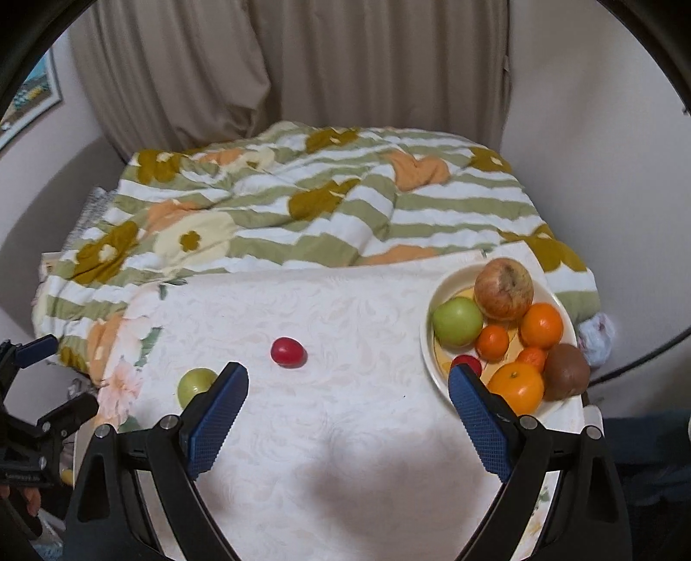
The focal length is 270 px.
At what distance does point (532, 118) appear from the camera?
2.258 feet

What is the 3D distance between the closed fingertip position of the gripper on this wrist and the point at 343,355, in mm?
152

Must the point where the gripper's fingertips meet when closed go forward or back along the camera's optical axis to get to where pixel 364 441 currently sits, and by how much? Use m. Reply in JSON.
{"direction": "forward", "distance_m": 0.096}

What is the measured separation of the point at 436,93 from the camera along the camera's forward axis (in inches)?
37.77

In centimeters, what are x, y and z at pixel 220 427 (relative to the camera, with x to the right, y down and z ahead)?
(-4.4, 4.6, 7.7)

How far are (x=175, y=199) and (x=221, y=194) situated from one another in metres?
0.183

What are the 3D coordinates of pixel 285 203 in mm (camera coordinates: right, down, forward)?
(-168, -255, 691)

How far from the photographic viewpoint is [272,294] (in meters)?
0.331

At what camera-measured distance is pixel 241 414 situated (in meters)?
0.246

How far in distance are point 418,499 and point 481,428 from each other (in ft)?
0.599

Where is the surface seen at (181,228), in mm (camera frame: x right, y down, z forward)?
(-490, -197, 658)

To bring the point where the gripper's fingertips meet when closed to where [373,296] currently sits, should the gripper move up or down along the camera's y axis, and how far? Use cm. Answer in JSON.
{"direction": "up", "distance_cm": 3.5}

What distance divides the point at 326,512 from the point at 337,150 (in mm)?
1045

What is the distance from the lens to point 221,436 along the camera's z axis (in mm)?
77

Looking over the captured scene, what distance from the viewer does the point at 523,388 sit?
184 mm

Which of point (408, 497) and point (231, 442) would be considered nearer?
point (408, 497)

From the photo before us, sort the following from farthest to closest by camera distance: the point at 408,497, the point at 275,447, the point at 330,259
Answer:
the point at 330,259 → the point at 275,447 → the point at 408,497

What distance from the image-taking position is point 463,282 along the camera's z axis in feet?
0.981

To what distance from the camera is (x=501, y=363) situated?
0.250 m

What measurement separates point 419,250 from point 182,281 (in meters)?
0.465

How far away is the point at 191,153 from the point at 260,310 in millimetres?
1173

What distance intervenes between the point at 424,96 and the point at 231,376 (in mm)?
1401

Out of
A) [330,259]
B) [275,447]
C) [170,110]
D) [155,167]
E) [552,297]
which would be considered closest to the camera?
[275,447]

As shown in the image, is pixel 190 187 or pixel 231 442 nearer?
pixel 231 442

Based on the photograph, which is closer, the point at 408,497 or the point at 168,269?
the point at 408,497

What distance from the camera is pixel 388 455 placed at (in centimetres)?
21.5

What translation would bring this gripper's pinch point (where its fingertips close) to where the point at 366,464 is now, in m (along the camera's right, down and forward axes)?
(0.018, 0.123, 0.082)
